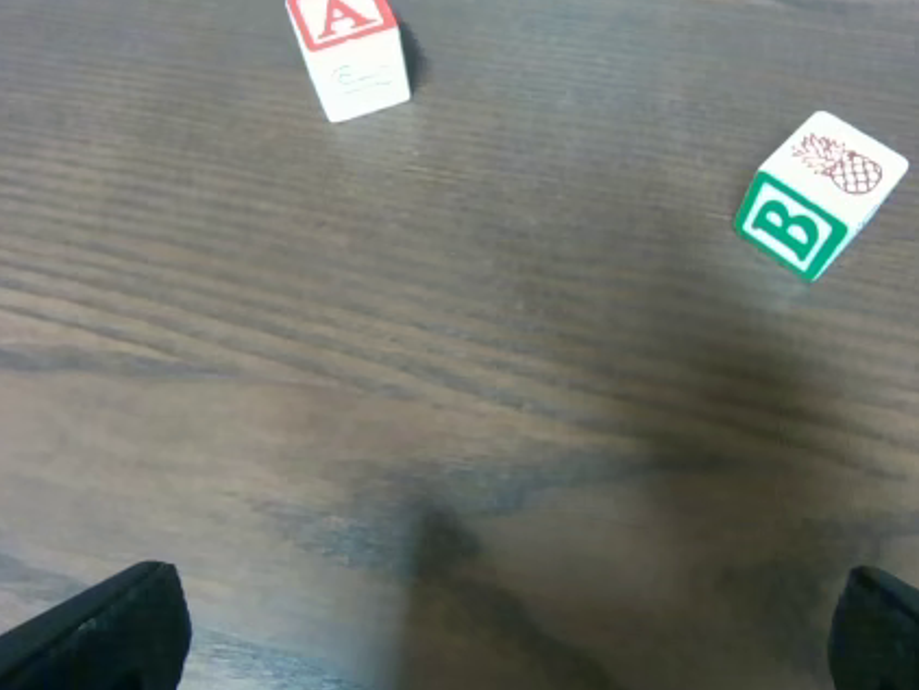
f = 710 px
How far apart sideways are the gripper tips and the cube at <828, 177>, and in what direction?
About 89 mm right, I think.

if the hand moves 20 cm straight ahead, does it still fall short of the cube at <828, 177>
Nope.

